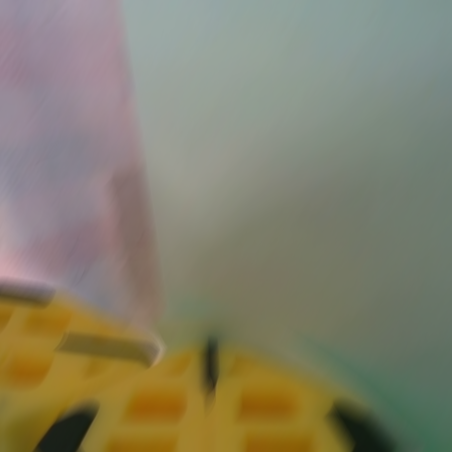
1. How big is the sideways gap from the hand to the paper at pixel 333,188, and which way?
Best guess: 0.7in to the right.
